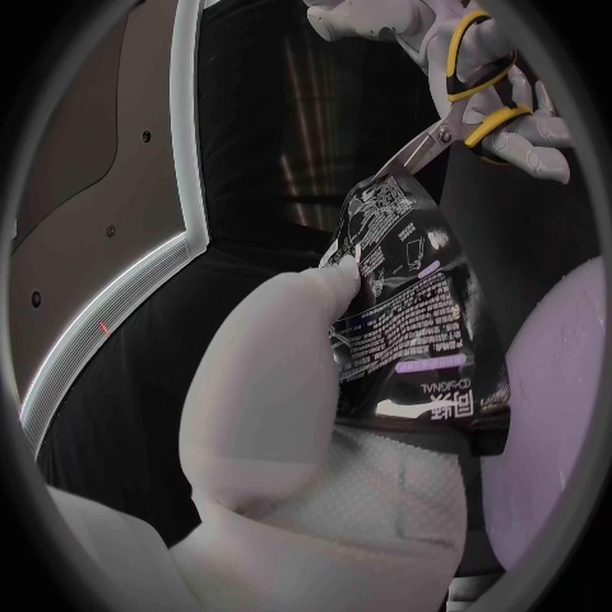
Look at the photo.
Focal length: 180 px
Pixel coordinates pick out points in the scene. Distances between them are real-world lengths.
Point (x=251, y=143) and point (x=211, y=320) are 38.5 inches apart.
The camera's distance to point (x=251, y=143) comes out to 38.0 inches.
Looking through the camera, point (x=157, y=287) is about 41.2 inches away.
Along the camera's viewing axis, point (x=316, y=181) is 40.3 inches out.
